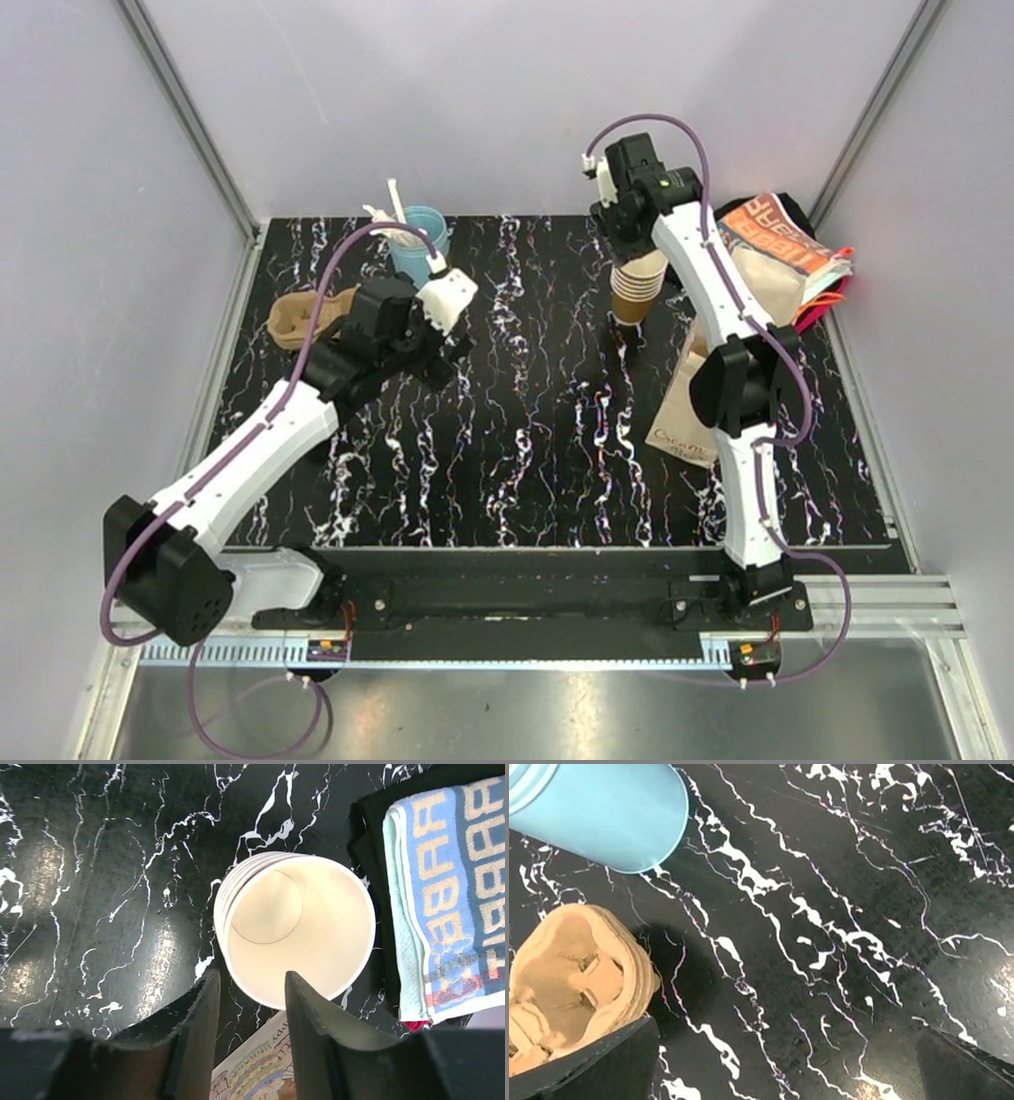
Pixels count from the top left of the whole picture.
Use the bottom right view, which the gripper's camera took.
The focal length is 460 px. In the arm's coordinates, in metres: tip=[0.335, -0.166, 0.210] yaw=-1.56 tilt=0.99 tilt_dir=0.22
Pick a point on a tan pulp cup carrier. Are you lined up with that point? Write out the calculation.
Tan pulp cup carrier: at (549, 994)
Where the gripper would land if it went straight down: (870, 1024)
Offset right in the picture ~ -0.253 m
Offset up in the picture ~ 0.021 m
Picture right, in the arm's axes = (cos(yaw), sin(yaw)) = (cos(-1.56), sin(-1.56)) = (0.011, -1.000)
Picture up, in the arm's axes = (-sin(yaw), cos(yaw)) = (1.000, 0.011)
Move = offset right * picture right + offset up * picture up = -0.253 * (0.011, -1.000) + 0.021 * (1.000, 0.011) = (0.018, 0.253) m
Target = tip + move = (0.335, -0.166) + (0.018, 0.253) = (0.353, 0.087) m
Distance to move = sqrt(0.018**2 + 0.253**2) = 0.254 m
Lined up (within 0.02 m)? 0.254 >= 0.02, so no
